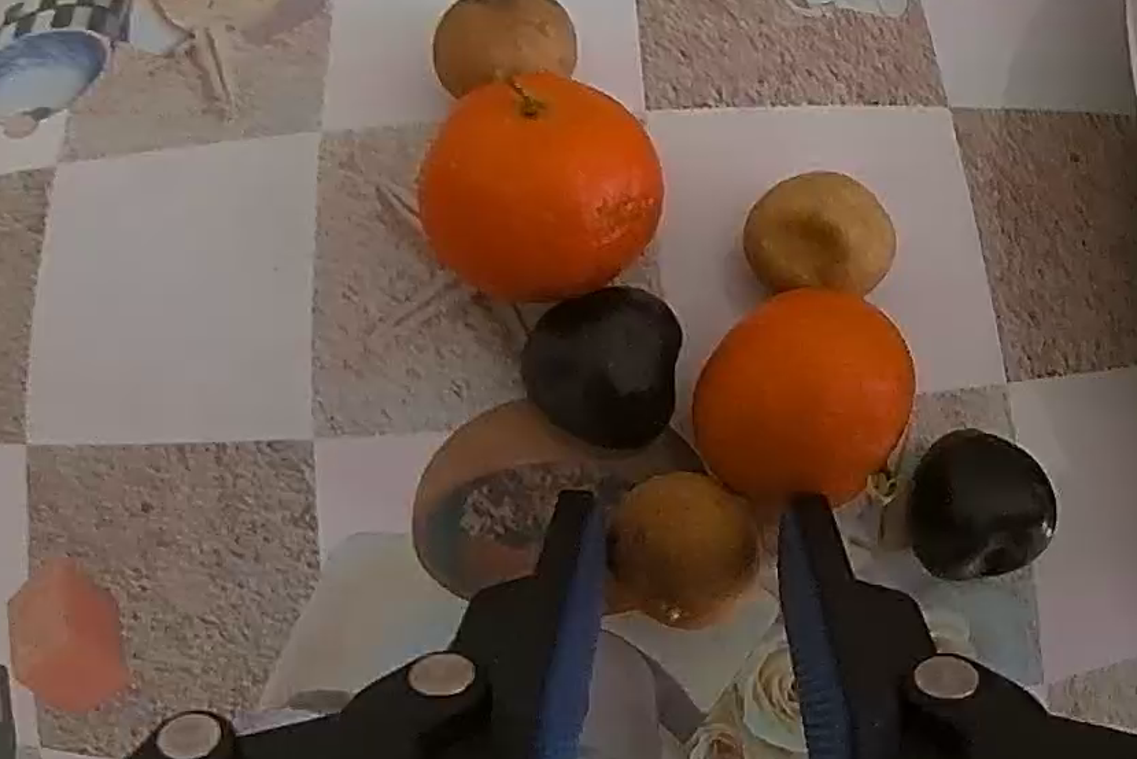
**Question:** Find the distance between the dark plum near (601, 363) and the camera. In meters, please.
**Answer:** 0.134 meters

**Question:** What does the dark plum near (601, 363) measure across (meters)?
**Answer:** 0.026 meters

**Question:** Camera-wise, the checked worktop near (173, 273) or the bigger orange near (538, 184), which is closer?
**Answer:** The bigger orange

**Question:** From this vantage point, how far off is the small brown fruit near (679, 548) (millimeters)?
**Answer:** 125 millimeters

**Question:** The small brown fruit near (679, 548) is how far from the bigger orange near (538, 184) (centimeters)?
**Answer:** 5.9 centimeters

